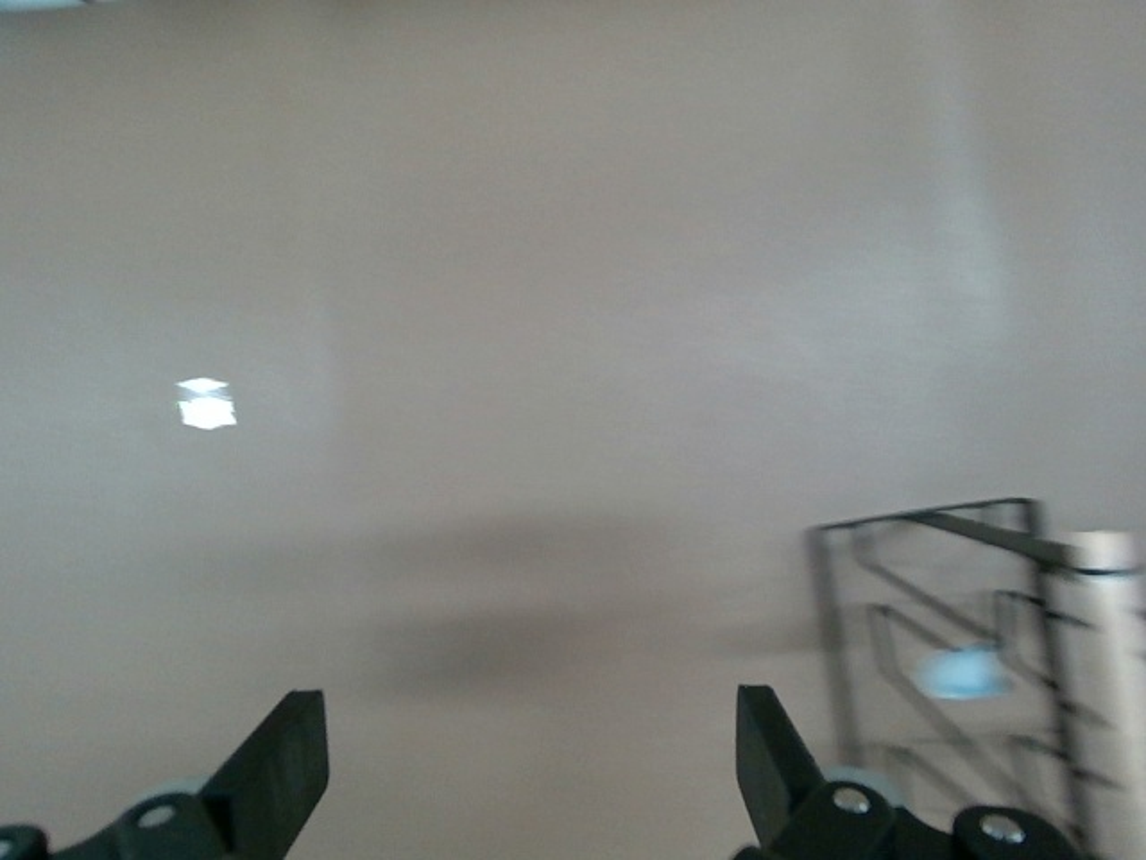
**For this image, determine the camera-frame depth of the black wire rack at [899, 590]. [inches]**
16.8 inches

